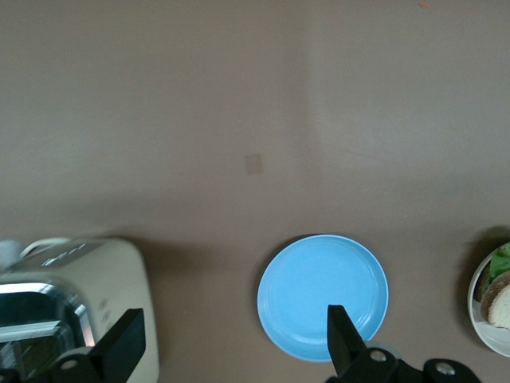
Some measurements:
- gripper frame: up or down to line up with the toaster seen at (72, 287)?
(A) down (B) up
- A
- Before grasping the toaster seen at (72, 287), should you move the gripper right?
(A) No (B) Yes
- A
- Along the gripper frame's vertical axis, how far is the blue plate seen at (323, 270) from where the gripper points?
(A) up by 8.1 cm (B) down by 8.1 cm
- B
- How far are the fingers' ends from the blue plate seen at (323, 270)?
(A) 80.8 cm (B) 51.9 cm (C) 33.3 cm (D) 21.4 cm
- C
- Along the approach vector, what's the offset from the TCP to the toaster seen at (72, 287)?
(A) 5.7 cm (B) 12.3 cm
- B
